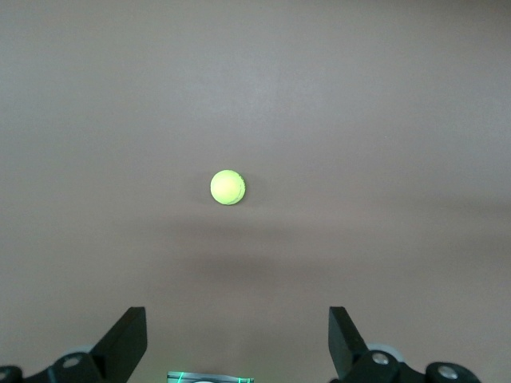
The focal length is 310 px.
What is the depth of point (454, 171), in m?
0.61
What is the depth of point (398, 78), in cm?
58.3
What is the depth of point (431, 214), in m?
0.62
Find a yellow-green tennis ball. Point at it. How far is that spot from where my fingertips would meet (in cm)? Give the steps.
Where the fingertips would meet: at (238, 311), depth ≈ 16.4 cm
Yellow-green tennis ball: at (227, 183), depth ≈ 56.4 cm
Ahead = object depth − fingertip depth = 56.4 − 16.4 = 40.0 cm
Right of the fingertips ≈ -4.4 cm
Down from the fingertips ≈ -8.2 cm
Distance = √(ahead² + right² + down²) = √(40.0² + (-4.4)² + (-8.2)²) = 41.1 cm
